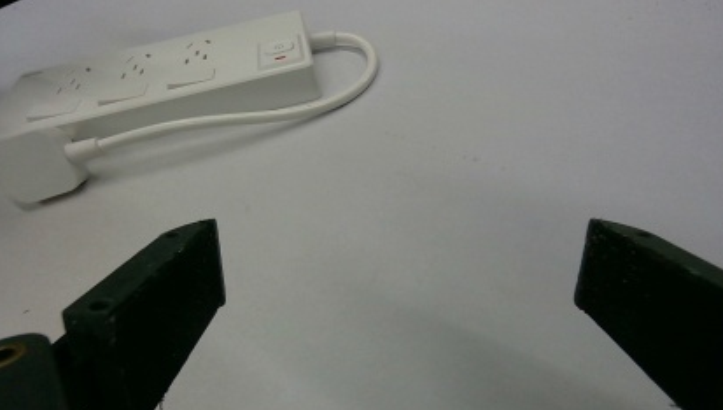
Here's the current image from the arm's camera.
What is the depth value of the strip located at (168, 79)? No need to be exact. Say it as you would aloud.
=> twenty-four centimetres
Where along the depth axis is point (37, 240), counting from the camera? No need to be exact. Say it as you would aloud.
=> twenty centimetres
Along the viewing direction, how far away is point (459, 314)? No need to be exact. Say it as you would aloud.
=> fourteen centimetres
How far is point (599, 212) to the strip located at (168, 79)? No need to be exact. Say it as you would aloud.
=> twenty-five centimetres
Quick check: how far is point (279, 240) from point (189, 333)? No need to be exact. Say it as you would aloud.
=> ten centimetres
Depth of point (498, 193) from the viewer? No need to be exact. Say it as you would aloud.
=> seventeen centimetres
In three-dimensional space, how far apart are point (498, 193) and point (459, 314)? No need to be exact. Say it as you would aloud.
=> six centimetres
